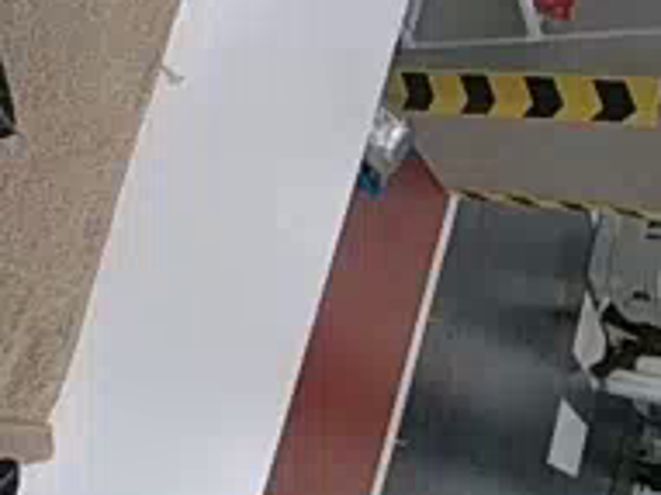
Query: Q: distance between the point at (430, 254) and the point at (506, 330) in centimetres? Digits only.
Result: 151.4
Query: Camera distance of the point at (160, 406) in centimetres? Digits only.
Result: 36.2
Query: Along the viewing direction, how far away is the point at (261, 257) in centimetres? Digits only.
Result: 42.1
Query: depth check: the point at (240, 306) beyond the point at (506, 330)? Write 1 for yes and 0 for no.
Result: 0
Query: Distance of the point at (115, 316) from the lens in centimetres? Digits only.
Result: 32.6
